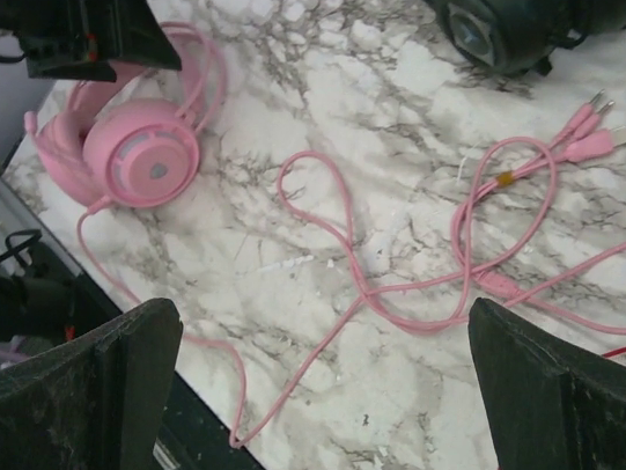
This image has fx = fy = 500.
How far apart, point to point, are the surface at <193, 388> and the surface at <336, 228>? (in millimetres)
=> 206 millimetres
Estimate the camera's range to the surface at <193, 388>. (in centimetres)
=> 48.1 centimetres
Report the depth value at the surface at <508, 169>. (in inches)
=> 15.0 inches
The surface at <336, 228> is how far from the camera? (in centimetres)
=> 44.2 centimetres
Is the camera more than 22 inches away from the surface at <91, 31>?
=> No
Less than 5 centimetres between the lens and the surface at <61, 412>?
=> No
